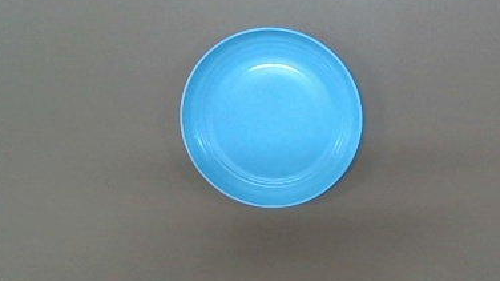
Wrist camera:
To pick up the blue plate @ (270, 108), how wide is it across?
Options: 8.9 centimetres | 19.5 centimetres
19.5 centimetres
